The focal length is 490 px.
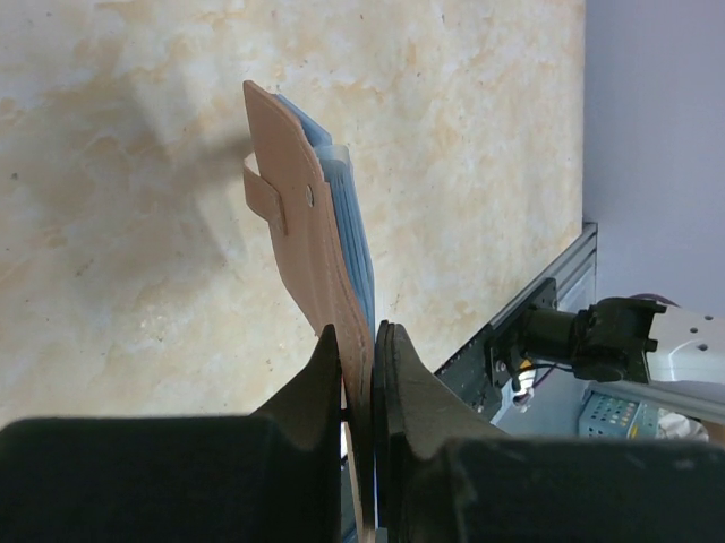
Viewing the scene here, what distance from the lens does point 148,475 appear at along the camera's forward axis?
0.103 feet

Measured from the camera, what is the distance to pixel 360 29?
1.071ft

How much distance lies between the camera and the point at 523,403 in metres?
0.627

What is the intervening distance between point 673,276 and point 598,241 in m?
0.123

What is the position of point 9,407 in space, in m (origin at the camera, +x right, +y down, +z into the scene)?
(-0.143, 0.055, 0.198)

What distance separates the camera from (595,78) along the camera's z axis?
0.716 meters

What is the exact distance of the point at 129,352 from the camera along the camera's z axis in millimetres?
233

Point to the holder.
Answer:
(306,238)

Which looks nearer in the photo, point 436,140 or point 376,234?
point 376,234

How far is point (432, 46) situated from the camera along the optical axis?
39.0 centimetres

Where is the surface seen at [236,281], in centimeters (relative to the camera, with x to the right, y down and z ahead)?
(-7.1, 0.5, 27.5)

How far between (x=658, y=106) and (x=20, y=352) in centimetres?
78.5

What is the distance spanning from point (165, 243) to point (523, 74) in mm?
446

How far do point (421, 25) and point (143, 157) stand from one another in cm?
25.1

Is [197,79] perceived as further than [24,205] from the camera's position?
Yes

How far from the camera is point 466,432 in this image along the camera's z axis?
0.251 ft

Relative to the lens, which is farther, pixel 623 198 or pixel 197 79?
pixel 623 198

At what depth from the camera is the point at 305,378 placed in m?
0.102
